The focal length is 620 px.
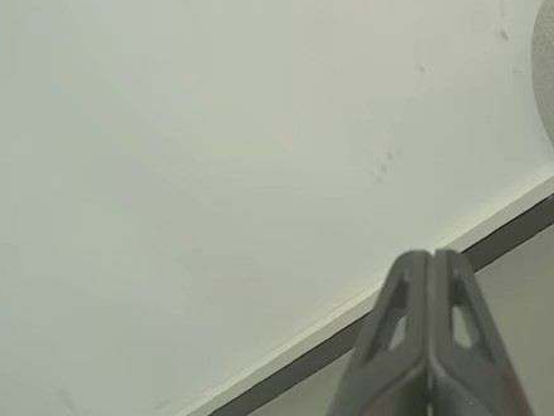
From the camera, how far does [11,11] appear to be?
659 mm

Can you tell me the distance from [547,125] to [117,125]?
44.3 cm

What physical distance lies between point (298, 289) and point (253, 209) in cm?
12.8

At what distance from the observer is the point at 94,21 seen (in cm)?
65.5

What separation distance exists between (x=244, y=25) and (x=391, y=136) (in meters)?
0.186

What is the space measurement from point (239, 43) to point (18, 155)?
0.879ft

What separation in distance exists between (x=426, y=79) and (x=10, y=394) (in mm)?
700

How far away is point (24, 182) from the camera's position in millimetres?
755

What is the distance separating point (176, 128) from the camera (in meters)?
0.704

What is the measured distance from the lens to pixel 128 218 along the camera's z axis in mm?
767

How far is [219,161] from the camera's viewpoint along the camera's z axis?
719 mm

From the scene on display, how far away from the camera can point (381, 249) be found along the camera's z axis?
2.488 feet

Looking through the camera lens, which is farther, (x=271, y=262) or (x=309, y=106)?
(x=271, y=262)

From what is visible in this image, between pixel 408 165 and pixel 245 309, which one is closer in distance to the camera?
pixel 408 165

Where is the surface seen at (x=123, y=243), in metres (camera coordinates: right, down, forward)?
(-0.170, 0.041, 0.784)

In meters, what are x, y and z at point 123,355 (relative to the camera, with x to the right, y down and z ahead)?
(-0.195, 0.194, 0.878)

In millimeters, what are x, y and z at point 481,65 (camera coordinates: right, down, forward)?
(214, -155, 629)

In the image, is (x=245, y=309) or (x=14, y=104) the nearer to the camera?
(x=14, y=104)

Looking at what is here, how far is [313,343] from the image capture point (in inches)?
32.87

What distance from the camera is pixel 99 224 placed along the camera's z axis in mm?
774

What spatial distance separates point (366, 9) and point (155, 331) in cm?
49.2
